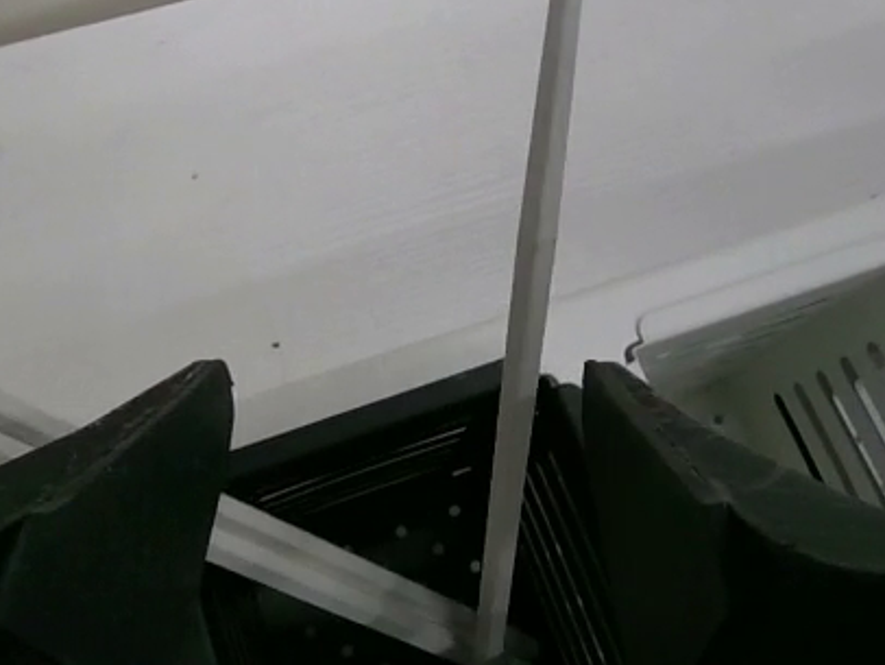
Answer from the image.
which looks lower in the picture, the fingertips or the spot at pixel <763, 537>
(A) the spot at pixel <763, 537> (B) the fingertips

A

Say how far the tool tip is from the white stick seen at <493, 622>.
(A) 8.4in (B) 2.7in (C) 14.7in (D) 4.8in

B

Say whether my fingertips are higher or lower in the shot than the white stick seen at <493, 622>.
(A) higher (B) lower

A

